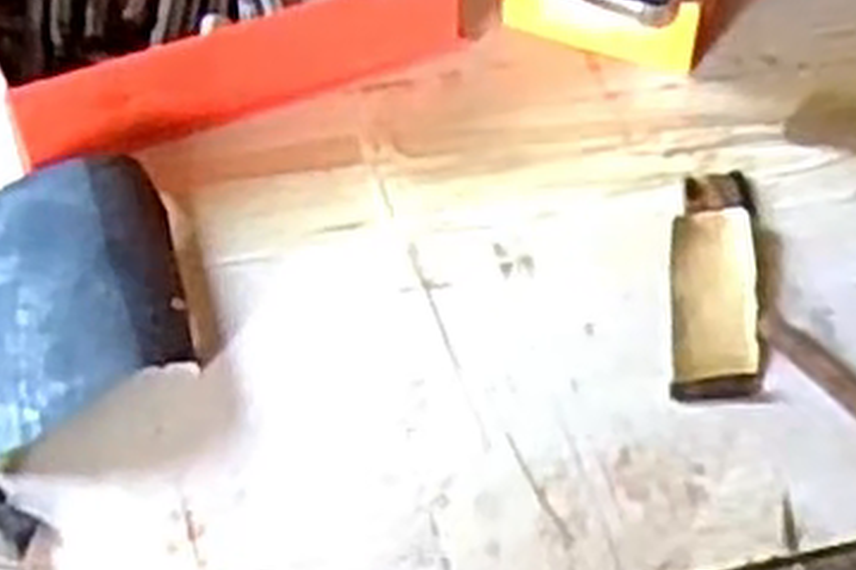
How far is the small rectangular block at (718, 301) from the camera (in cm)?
60.4
